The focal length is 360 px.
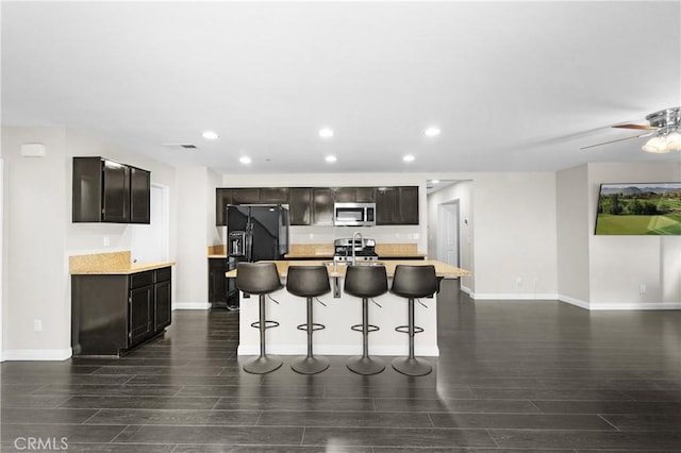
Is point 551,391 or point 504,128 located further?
point 504,128

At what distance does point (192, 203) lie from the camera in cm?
608

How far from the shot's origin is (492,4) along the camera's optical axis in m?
1.77

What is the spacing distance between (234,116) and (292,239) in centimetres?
366

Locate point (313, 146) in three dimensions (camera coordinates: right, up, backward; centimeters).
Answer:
(-34, 102, -458)

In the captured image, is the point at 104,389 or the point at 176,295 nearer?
the point at 104,389

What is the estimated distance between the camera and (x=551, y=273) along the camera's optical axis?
21.7 ft

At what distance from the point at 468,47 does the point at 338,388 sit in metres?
2.66

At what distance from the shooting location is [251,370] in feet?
11.0

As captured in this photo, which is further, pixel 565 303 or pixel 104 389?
pixel 565 303

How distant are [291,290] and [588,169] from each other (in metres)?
5.27

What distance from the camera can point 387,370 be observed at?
11.0ft

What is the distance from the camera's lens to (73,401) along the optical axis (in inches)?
109

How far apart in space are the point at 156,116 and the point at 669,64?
4038 mm

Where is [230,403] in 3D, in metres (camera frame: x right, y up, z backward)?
(-0.83, -1.33, -2.72)

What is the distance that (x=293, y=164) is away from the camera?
5.79 meters

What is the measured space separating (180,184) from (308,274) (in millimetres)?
3789

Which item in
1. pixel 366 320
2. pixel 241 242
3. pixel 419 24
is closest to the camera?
pixel 419 24

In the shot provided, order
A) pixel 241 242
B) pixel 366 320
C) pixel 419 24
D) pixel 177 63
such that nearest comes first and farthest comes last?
pixel 419 24, pixel 177 63, pixel 366 320, pixel 241 242

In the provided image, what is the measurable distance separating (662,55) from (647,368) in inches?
108

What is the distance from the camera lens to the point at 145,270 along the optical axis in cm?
408

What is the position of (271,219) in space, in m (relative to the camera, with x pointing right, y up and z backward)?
(-1.12, 0.11, -5.89)

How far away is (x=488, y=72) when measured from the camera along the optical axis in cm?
252
